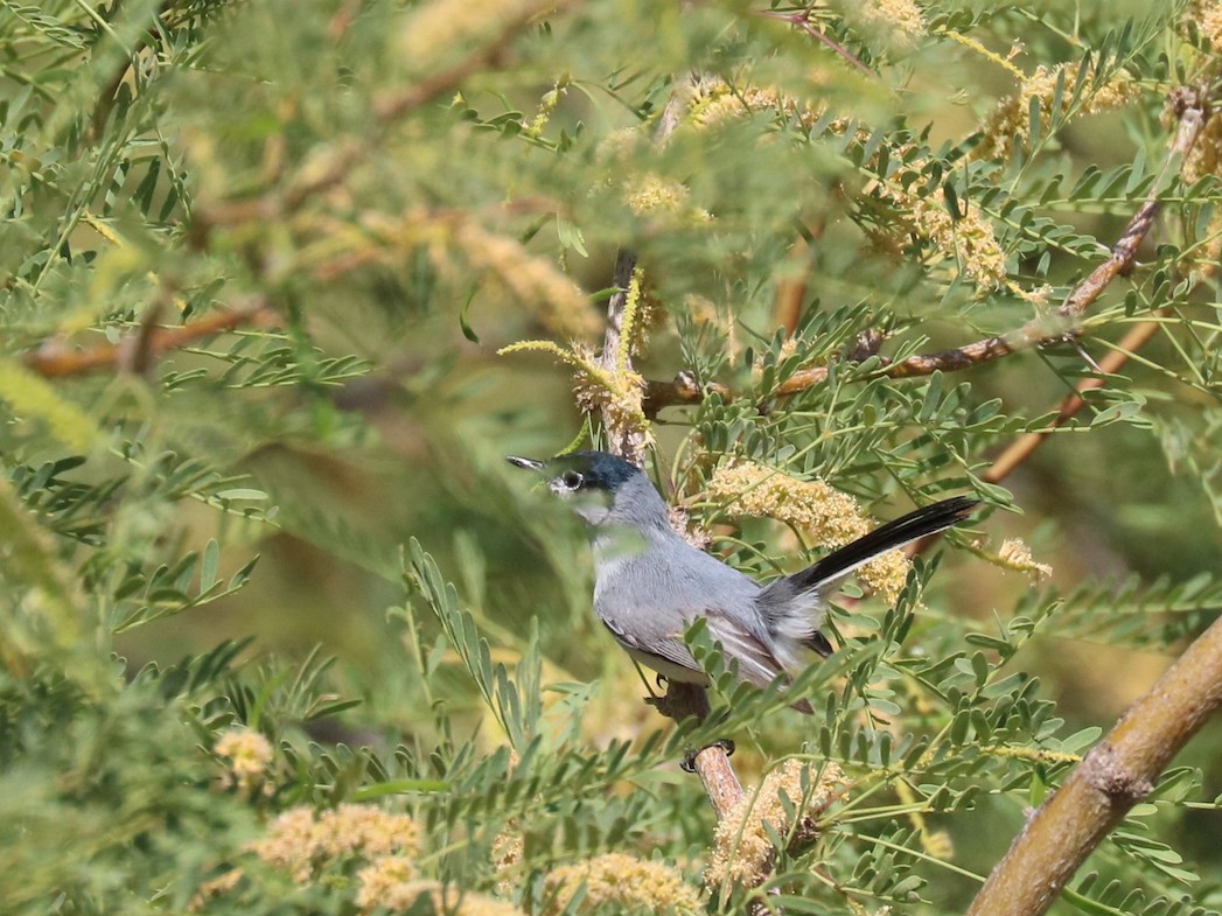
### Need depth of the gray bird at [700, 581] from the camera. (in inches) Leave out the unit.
22.1

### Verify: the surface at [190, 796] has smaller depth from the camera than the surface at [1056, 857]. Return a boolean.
True

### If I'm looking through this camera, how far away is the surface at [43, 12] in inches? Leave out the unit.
15.1

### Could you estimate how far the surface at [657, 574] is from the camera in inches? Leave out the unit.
22.3

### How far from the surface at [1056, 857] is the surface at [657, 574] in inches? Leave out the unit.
9.3

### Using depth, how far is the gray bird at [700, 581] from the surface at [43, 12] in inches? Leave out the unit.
9.2

